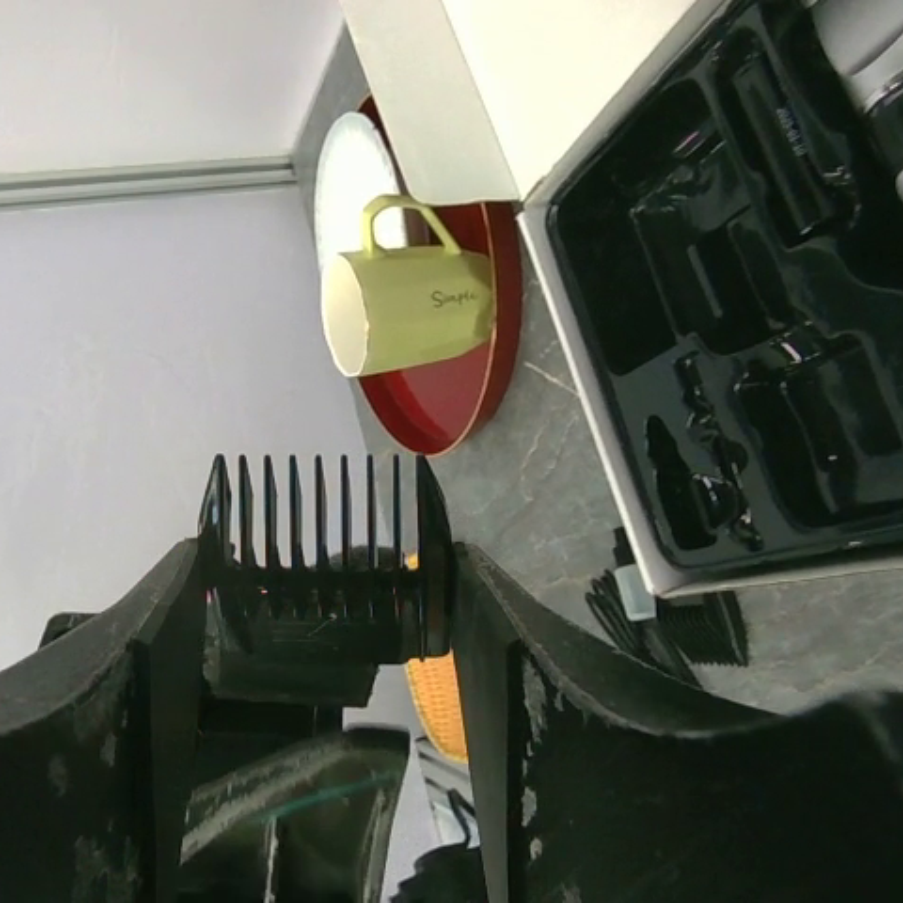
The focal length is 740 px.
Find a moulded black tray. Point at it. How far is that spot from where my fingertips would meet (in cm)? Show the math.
Where the fingertips would meet: pixel (335, 556), depth ~ 14.9 cm
Moulded black tray: pixel (759, 296), depth ~ 28.6 cm
Forward = object depth - fingertip depth = 28.6 - 14.9 = 13.7 cm
Right of the fingertips ~ 16.5 cm
Down from the fingertips ~ -8.2 cm
Straight-line distance = sqrt(forward**2 + right**2 + down**2) = sqrt(13.7**2 + 16.5**2 + (-8.2)**2) = 23.0 cm
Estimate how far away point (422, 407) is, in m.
0.67
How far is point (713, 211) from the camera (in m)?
0.32
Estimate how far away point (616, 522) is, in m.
0.45
